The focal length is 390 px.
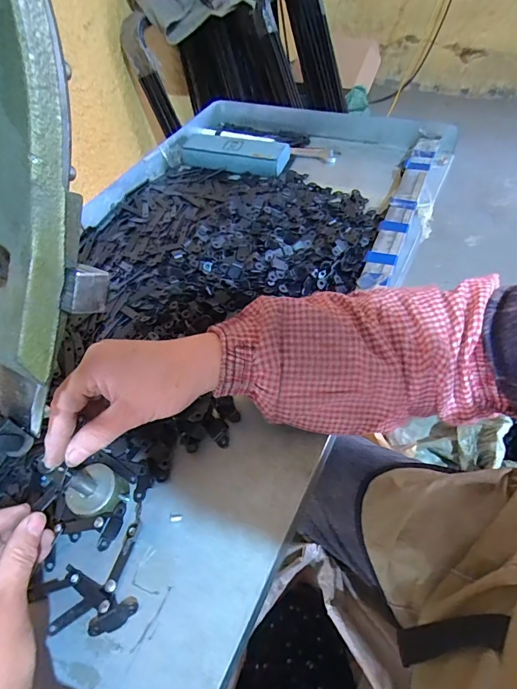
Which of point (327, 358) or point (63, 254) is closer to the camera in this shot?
point (63, 254)

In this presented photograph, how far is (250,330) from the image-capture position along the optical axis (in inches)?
11.56

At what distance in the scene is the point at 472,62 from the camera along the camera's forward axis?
7.282ft

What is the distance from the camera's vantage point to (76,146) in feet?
4.277

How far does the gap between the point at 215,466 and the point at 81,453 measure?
106mm

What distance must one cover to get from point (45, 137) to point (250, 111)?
1.894 feet

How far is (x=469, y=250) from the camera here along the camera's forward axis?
1.588 meters

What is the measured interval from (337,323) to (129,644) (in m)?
0.261

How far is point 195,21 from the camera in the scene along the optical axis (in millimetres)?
1172

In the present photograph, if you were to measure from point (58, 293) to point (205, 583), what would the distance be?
0.221 m

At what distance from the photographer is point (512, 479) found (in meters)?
0.455

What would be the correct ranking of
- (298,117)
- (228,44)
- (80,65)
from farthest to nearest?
(228,44)
(80,65)
(298,117)

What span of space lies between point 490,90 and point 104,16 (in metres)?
2.153

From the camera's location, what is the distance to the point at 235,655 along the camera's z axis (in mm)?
254

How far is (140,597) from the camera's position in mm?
278

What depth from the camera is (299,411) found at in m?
0.302

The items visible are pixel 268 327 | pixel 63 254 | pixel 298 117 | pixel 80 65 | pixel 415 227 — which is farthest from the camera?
pixel 80 65

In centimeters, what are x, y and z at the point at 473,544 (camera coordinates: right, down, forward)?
(23.5, 21.9, 43.1)

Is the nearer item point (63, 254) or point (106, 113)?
point (63, 254)

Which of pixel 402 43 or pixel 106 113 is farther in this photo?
pixel 402 43

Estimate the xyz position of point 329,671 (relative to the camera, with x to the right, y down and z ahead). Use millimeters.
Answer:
(122, 563, 678)

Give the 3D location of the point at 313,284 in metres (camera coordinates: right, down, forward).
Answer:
(0.060, -0.065, 0.426)

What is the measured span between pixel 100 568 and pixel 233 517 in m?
0.105
